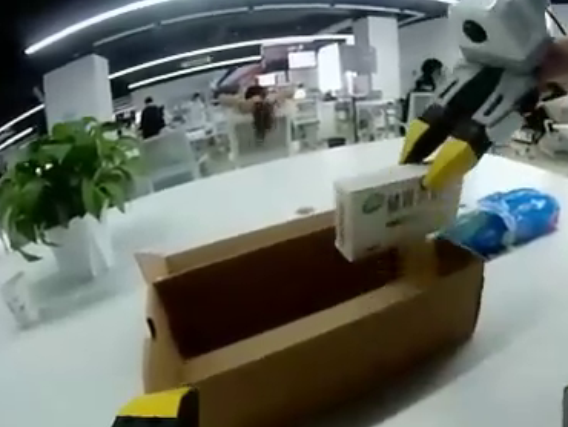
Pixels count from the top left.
Which one is less deep in the scene, the blue bag at pixel (515, 221) or pixel (250, 409)? -> Pixel (250, 409), by the look of it.
what depth is pixel (369, 215) at
Measure in centimeters. -> 23.8 cm from the camera.
Find the difference in distance from the camera, pixel (359, 162) versus pixel (158, 261). Measure in centimeters. -> 57.3 cm farther.
how about pixel (227, 51), is it farther than 300 cm from the camera -> Yes.
what is distance of pixel (370, 17) to the camera
Measure in centimeters. -> Roughly 556.4 cm from the viewpoint.
Is pixel (379, 39) in excess of 430 cm from the lens? -> Yes.
Q: distance between pixel (359, 162) and the blue bag at pixel (515, 221) (centimeters)? -> The distance is about 62.7 cm.
